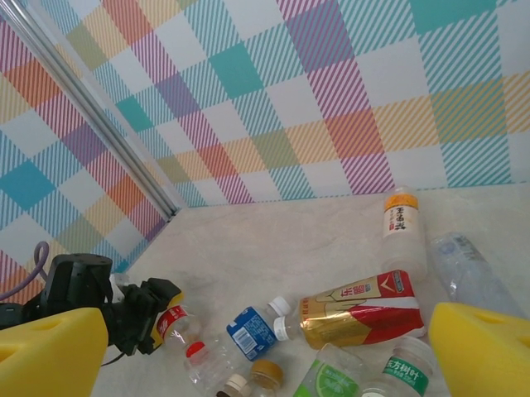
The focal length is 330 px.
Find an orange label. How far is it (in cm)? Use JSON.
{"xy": [396, 200], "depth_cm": 49.4}
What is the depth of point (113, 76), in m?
0.76
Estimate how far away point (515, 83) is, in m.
0.42
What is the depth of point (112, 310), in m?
0.45
